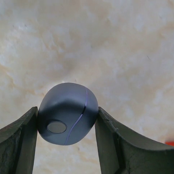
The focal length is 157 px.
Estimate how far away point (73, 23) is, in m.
0.208
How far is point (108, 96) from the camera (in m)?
0.253
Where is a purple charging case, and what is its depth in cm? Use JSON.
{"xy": [70, 103], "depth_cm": 11.6}
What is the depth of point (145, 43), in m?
0.233
